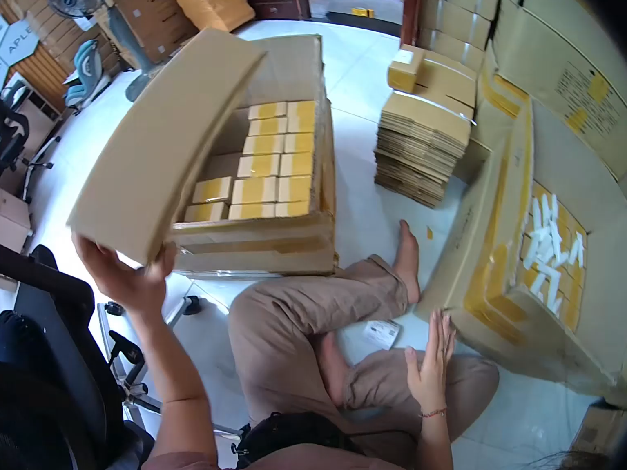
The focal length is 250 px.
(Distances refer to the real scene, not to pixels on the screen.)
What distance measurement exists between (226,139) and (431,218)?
71.8cm

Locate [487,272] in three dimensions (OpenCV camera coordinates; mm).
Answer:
(263, 52, 307)

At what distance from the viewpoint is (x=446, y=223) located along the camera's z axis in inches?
27.03

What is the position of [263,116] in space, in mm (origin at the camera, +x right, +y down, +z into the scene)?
(-128, -324, 618)

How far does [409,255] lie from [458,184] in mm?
350

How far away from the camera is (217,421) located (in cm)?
49.5

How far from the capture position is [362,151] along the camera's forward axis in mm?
787

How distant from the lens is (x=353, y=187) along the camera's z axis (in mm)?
761

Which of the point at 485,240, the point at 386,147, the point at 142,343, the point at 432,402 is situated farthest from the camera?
the point at 386,147

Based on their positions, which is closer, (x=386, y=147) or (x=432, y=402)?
(x=432, y=402)

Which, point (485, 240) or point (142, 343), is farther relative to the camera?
point (485, 240)

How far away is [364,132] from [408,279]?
0.513 m

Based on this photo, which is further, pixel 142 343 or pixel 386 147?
pixel 386 147

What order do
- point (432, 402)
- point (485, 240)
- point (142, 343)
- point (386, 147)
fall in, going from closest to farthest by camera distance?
point (142, 343) → point (432, 402) → point (485, 240) → point (386, 147)

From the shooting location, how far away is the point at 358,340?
58.9 cm

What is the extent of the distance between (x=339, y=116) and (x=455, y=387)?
2.941 ft

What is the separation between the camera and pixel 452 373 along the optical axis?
443 millimetres

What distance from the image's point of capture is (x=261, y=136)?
0.588 meters

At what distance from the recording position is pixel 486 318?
12.43 inches

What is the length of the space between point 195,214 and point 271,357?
0.364m

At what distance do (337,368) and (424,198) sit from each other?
1.699 feet

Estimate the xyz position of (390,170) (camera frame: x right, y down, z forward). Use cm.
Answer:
(21.4, -17.9, 66.0)

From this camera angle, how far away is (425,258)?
67.2cm
